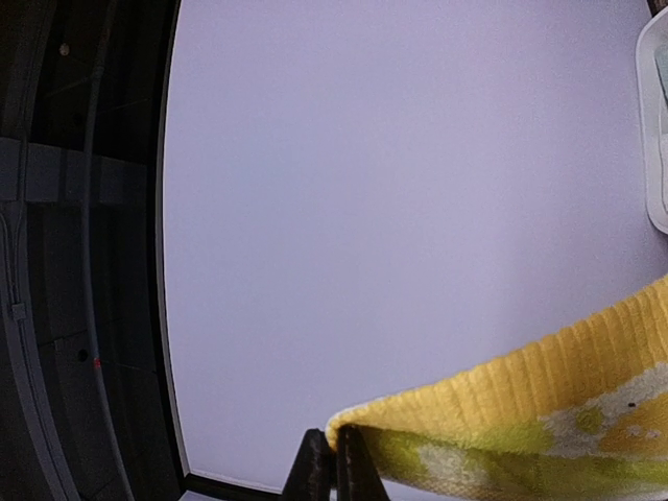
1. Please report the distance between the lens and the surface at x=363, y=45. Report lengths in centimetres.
In camera coordinates, the surface at x=363, y=45 has a depth of 51.1 cm.
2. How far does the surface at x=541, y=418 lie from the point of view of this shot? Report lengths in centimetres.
Along the camera's viewing axis, the surface at x=541, y=418 is 8.3 cm out.
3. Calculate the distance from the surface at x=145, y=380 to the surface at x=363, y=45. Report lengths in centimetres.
Straight-line distance, the surface at x=145, y=380 to the surface at x=363, y=45: 276.4 cm.
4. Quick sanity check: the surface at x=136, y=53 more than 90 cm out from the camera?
yes
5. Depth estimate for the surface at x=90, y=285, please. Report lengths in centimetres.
The z-distance from the camera to the surface at x=90, y=285 is 204.4 cm.
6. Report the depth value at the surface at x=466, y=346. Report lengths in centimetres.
The surface at x=466, y=346 lies at roughly 52.1 cm from the camera.
